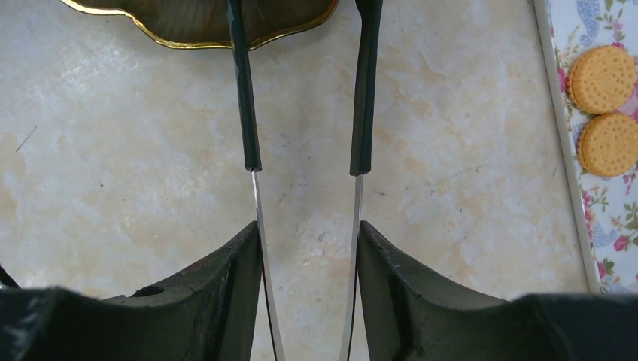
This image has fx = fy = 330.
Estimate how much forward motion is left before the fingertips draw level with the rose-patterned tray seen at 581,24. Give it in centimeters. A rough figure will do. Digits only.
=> 16
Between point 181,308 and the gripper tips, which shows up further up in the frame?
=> The gripper tips.
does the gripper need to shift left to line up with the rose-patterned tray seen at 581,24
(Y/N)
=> N.
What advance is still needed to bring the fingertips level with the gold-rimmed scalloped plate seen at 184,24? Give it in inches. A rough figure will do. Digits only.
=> 4
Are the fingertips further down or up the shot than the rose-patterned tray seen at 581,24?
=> Down.
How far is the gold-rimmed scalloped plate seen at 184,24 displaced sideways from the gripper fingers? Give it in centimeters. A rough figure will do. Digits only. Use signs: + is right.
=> -7
